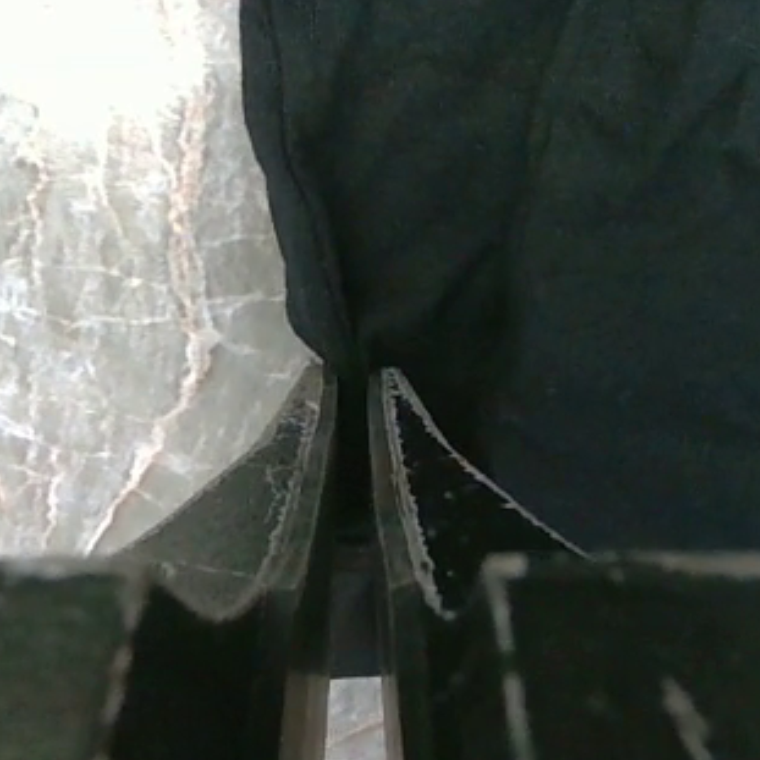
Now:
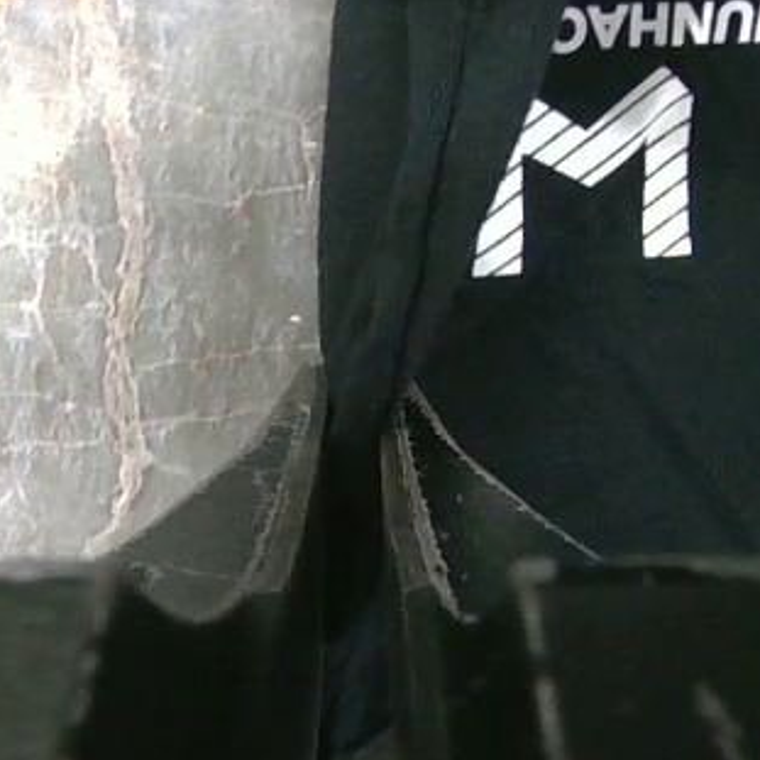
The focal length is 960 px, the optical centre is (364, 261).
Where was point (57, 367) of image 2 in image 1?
[122, 241]
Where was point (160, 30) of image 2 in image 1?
out of view
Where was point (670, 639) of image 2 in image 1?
on the gripper
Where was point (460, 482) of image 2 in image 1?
on the gripper
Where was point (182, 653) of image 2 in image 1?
on the gripper
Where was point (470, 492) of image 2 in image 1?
on the gripper
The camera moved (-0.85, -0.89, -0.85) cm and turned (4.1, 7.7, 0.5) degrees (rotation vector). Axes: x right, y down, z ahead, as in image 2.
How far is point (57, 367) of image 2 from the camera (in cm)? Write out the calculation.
In image 1: (122, 241)
Lens distortion: small
Corrected for the turn = (122, 241) rotated by (-4.1, -7.7, -0.5) degrees = (-21, 313)
Shift in x = -21 - 57 = -78 px
Pixels from centre = -21 - 364 = -385 px
Depth = (focal length · move right - pixels from centre · move ahead) / shift = (960 · (-0.85) - (-385) · (-0.85)) / (-78) = (-816 - 327.25) / (-78) = -1143.25 / (-78) = 14.7 cm
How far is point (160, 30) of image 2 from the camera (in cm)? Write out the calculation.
In image 1: out of view, so can't triangulate
Depth ≈ 13.8 cm
